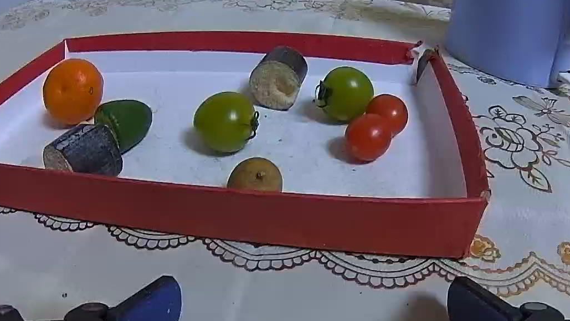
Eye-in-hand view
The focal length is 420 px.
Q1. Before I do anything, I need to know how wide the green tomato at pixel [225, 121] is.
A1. That'd be about 34 mm.

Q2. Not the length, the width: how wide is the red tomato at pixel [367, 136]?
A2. It's about 27 mm across.

